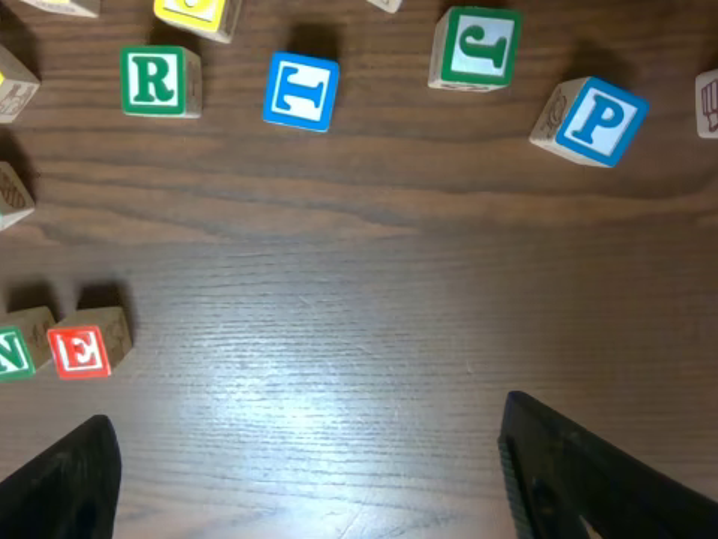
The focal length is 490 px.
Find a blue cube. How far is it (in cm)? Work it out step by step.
Pixel: (304, 77)
Opposite edges: (294, 126), (307, 56)
Apparent size = √((307 − 294)² + (126 − 56)²) = 71 px
Actual size ≈ 3.0 cm
Depth = focal length × actual size ÷ apparent size = 490 × 3.0 ÷ 71 = 20.7 cm
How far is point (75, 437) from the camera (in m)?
0.082
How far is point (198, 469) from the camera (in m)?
0.308
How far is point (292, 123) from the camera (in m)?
0.219
